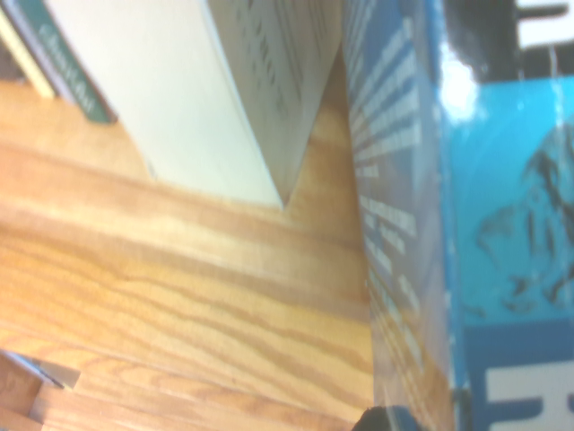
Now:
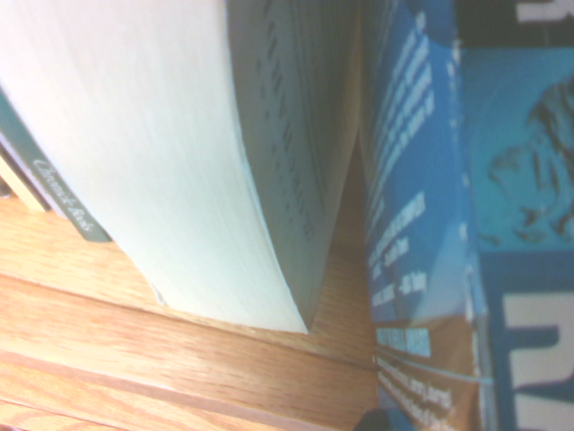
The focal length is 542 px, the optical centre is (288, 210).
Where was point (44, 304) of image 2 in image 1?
[52, 172]
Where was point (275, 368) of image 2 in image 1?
[251, 234]
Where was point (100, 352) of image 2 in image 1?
[98, 212]
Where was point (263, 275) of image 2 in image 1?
[231, 130]
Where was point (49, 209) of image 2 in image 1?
[57, 96]
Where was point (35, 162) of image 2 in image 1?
[42, 30]
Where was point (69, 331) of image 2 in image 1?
[72, 194]
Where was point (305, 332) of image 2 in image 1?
[280, 205]
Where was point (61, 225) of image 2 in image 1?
[68, 111]
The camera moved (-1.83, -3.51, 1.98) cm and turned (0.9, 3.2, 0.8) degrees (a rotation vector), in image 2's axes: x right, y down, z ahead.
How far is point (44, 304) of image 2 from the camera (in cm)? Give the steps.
Match in image 1: (52, 172)
Lens distortion: small
Without the rotation = (52, 172) rotated by (-0.9, -3.2, -0.8) degrees = (15, 183)
Parallax in y = 183 − 304 = -121 px
Pixels from centre = 183 − 210 = -27 px
Depth = (focal length × move down − pixels from centre × move ahead) / parallax = (542 × (-3.51) − (-27) × 1.98) / (-121) = (-1902.42 − (-53.46)) / (-121) = -1848.96 / (-121) = 15.3 cm
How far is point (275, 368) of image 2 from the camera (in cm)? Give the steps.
Match in image 1: (251, 234)
Lens distortion: small
Without the rotation = (251, 234) rotated by (-0.9, -3.2, -0.8) degrees = (221, 243)
Parallax in y = 243 − 368 = -125 px
Pixels from centre = 243 − 210 = 33 px
Depth = (focal length × move down − pixels from centre × move ahead) / parallax = (542 × (-3.51) − 33 × 1.98) / (-125) = (-1902.42 − 65.34) / (-125) = -1967.76 / (-125) = 15.7 cm
